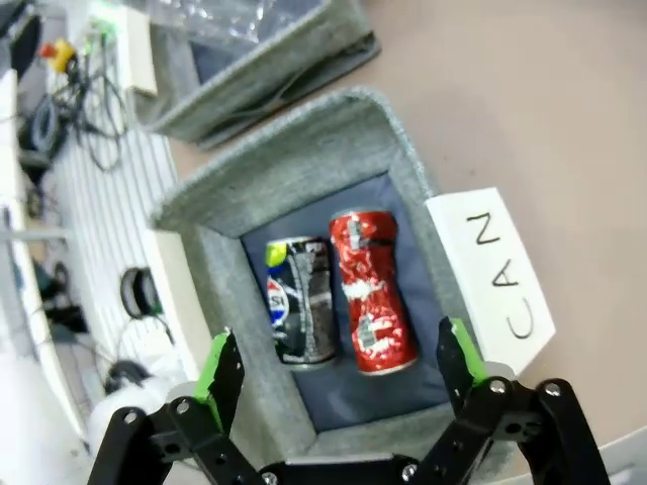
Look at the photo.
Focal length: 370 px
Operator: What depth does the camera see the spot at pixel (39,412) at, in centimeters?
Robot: Approximately 25.0 cm.
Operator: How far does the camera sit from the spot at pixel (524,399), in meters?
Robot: Around 0.089 m.
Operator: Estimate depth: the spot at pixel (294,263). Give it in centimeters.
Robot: Roughly 30.4 cm.
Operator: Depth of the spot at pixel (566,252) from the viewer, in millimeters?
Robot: Approximately 266 mm.
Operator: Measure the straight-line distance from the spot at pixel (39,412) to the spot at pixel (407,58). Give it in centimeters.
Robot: Around 48.7 cm.
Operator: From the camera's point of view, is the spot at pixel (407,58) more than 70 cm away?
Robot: no
